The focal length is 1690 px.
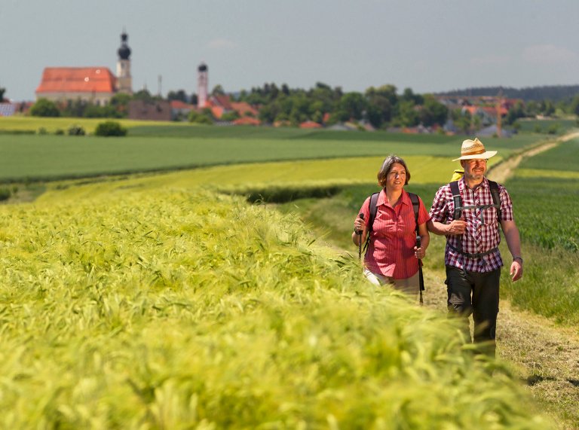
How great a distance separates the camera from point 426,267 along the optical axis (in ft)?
125

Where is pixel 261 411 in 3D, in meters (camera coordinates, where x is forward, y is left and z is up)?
(6.38, 0.10, -0.74)

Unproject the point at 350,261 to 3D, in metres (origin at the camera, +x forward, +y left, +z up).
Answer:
(12.81, -0.46, -0.36)

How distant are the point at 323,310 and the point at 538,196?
189ft

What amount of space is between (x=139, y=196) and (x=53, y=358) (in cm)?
2676

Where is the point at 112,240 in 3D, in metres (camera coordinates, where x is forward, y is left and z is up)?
(15.18, 1.59, -0.23)

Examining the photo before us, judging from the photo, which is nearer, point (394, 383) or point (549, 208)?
point (394, 383)

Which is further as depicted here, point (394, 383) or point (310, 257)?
point (310, 257)

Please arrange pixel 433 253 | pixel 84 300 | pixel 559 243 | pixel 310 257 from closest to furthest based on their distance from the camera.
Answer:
pixel 84 300, pixel 310 257, pixel 559 243, pixel 433 253

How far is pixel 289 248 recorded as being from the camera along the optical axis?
1273 cm

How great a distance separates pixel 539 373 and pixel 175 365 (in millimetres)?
12897

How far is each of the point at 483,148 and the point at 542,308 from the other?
9670 millimetres

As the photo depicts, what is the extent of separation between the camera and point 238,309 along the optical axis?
9086 mm

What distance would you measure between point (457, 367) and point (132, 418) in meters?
1.60

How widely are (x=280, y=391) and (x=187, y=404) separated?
359mm

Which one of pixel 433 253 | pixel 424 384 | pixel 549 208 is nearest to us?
pixel 424 384

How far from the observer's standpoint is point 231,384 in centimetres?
656

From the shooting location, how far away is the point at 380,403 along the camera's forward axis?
6129 millimetres

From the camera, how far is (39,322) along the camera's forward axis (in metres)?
9.06

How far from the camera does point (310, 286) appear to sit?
33.9ft

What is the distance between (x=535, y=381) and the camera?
18.6 m

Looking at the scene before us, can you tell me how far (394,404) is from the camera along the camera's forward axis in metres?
5.96
